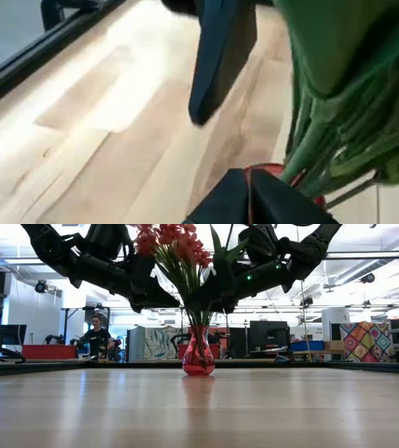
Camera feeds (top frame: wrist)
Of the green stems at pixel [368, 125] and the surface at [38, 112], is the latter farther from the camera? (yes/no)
Yes

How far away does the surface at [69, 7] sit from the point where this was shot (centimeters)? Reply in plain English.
The surface at [69, 7] appears at a camera distance of 51.1cm.

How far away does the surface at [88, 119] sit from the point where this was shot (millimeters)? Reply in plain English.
The surface at [88, 119] has a depth from the camera of 364mm.

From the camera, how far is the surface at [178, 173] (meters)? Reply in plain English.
The z-distance from the camera to the surface at [178, 173] is 0.312m.

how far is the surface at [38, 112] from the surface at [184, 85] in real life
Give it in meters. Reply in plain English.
The surface at [184, 85] and the surface at [38, 112] sit about 0.144m from each other.

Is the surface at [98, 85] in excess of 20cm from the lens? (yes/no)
Yes

